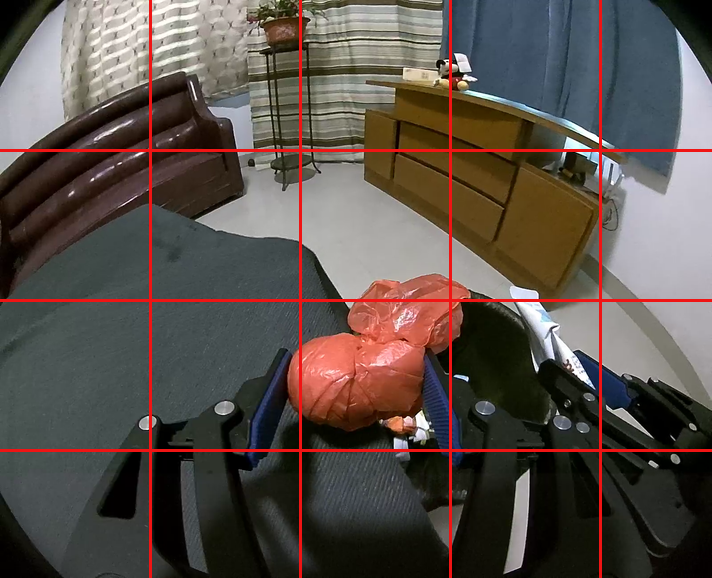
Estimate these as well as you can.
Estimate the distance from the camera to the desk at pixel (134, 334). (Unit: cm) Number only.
16.0
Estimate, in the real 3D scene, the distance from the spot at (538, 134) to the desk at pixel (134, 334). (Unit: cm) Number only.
114.5
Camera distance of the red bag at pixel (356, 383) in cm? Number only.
9.9
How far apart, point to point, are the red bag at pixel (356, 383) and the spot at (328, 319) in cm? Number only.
8.3
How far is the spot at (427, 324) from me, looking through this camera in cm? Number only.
11.4
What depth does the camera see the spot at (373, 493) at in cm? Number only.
10.1
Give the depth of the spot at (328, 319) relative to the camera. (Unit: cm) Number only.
17.8
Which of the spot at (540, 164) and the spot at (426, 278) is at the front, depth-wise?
spot at (426, 278)
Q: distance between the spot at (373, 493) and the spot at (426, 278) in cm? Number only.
10.9
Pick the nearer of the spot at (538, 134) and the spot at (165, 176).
spot at (538, 134)
